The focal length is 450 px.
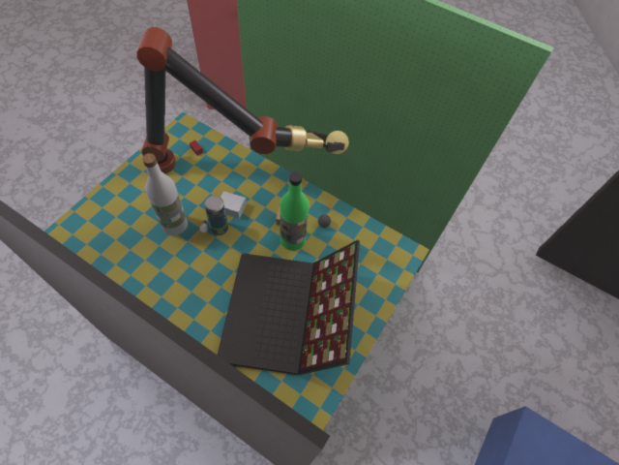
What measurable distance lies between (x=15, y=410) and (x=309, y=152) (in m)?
1.551

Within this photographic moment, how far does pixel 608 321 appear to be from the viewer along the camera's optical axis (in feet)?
6.748

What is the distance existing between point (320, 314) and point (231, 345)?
0.241 meters

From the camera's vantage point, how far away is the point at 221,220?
4.107 ft

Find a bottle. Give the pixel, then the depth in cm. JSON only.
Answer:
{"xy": [293, 215], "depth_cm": 114.2}

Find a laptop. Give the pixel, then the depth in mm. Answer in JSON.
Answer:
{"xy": [291, 313], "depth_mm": 1190}

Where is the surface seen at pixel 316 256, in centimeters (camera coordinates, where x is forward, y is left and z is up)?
(129.7, -2.1, -6.9)

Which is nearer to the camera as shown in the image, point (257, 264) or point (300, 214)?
point (300, 214)

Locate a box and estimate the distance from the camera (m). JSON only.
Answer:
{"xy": [233, 204], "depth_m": 1.328}

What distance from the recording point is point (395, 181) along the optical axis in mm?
1743

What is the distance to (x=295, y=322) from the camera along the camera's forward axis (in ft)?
3.866

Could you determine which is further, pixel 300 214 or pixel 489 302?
pixel 489 302

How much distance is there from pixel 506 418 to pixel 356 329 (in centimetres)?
89.2

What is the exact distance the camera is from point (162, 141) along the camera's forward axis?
4.350 ft

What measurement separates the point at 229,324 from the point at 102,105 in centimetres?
198.3

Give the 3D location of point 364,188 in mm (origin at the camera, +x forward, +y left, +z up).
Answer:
(1887, -232, 186)

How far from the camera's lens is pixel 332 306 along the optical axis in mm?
1104

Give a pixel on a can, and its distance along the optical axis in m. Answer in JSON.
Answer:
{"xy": [216, 215], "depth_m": 1.219}

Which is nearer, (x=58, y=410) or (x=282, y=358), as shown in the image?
(x=282, y=358)

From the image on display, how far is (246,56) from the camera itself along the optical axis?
5.596ft

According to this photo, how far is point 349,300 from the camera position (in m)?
1.053
